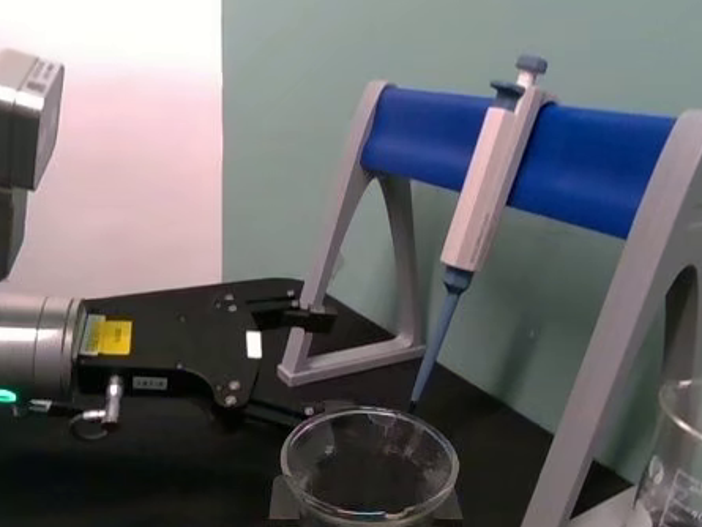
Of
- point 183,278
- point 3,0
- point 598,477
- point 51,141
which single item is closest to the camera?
point 51,141

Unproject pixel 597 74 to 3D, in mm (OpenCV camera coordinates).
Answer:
(180, -138, 466)

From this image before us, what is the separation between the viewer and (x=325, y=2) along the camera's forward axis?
0.745m

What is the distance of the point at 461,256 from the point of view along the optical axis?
1.293 feet

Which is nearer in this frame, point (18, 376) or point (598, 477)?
point (18, 376)

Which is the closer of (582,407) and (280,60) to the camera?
(582,407)

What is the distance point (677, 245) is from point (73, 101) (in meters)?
0.854

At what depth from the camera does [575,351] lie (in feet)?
1.646

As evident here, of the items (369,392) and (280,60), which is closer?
(369,392)

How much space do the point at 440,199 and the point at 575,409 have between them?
1.032 ft

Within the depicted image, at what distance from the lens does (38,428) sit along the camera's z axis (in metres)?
0.466

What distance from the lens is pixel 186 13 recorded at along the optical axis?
3.113 ft

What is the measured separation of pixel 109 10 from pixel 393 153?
0.614m

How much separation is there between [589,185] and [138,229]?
32.10 inches

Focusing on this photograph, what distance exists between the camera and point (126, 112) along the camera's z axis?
0.952 metres

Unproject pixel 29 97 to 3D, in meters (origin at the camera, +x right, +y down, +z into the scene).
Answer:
(-0.116, -0.060, 0.224)

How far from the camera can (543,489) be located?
35.2cm

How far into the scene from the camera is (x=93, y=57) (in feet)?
2.979

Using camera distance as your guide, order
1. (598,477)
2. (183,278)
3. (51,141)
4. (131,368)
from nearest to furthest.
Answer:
(51,141) < (131,368) < (598,477) < (183,278)

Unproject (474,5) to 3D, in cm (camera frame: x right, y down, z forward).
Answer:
(10.7, -22.4, 55.6)

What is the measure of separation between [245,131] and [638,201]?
0.726 meters

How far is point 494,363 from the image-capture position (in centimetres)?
57.8

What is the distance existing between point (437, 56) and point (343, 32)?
0.167 meters
